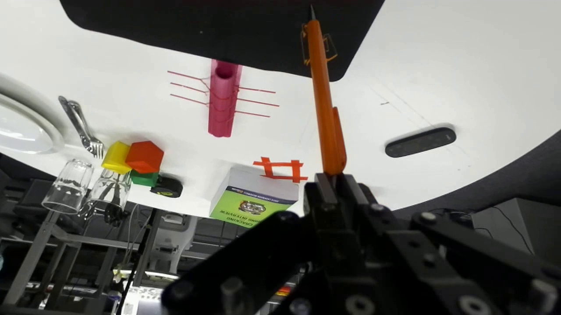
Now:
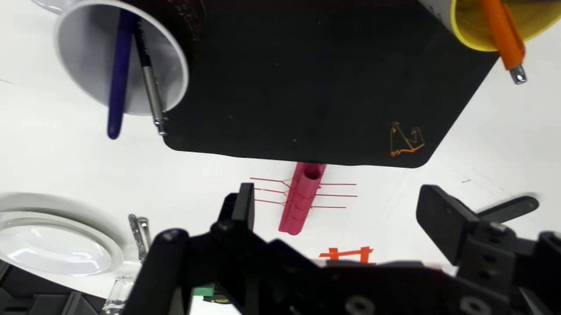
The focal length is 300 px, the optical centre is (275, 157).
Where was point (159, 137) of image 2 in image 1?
[60, 10]
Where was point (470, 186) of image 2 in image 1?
[389, 109]
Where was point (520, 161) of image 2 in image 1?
[437, 88]
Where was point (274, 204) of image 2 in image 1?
[198, 104]
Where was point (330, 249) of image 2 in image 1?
[262, 158]
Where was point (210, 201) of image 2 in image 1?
[134, 92]
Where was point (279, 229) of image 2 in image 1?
[208, 131]
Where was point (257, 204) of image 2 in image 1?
[182, 101]
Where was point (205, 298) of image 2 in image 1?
[152, 189]
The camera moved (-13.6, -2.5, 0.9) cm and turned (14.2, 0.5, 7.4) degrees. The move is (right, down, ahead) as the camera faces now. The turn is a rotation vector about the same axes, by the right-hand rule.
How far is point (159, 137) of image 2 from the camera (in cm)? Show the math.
Same point in image 1: (60, 10)
Lens distortion: small
Without the rotation = (60, 10) rotated by (-14.2, -0.5, -7.4) degrees = (60, 119)
Shift in x = 60 - 159 = -99 px
Pixels from centre = 60 - 275 = -215 px
Depth = (focal length × move right - pixels from centre × move ahead) / shift = (300 × (-13.6) - (-215) × 0.9) / (-99) = (-4080 - (-193.5)) / (-99) = -3886.5 / (-99) = 39.3 cm
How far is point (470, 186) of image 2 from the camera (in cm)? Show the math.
Same point in image 1: (389, 109)
Lens distortion: small
Without the rotation = (389, 109) rotated by (-14.2, -0.5, -7.4) degrees = (382, 170)
Shift in x = 382 - 470 = -88 px
Pixels from centre = 382 - 275 = 107 px
Depth = (focal length × move right - pixels from centre × move ahead) / shift = (300 × (-13.6) - 107 × 0.9) / (-88) = (-4080 - 96.3) / (-88) = -4176.3 / (-88) = 47.5 cm
